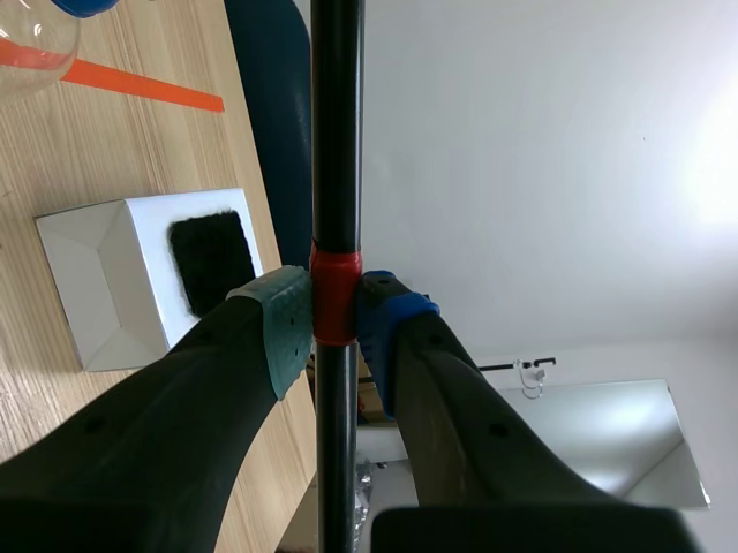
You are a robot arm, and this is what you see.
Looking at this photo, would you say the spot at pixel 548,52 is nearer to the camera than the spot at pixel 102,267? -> no
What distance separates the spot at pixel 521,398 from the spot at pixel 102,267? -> It's about 254 centimetres.
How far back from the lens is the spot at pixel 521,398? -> I'd estimate 253 centimetres.
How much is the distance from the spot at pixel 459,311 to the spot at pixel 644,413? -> Around 124 centimetres.
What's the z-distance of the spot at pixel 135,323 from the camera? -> About 31 centimetres.
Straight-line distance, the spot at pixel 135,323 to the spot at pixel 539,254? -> Somewhere around 179 centimetres.
